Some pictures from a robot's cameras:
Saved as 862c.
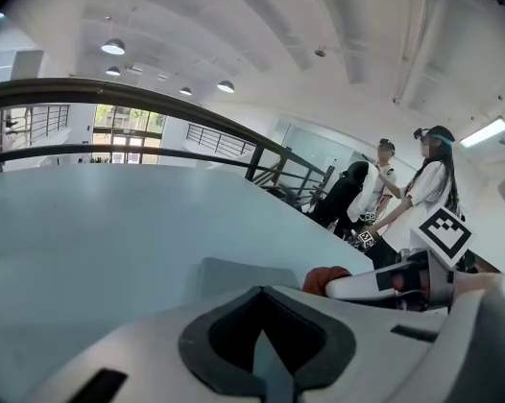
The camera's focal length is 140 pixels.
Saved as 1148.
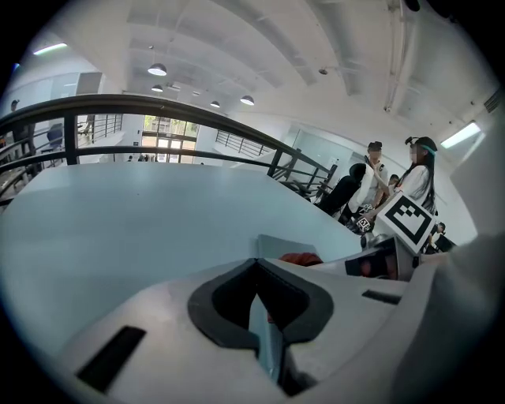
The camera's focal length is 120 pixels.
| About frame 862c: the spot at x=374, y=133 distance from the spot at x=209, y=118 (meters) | 3.72 |
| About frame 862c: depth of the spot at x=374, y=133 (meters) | 2.59 |
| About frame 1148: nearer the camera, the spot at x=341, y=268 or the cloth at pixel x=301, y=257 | spot at x=341, y=268 |
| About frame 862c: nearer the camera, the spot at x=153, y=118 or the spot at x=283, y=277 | spot at x=283, y=277 |
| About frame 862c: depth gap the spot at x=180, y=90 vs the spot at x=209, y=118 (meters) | 3.70 |
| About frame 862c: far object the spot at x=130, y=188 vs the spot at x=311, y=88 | spot at x=311, y=88 |
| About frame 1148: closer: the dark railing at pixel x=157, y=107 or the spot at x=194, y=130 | dark railing at pixel x=157, y=107 |
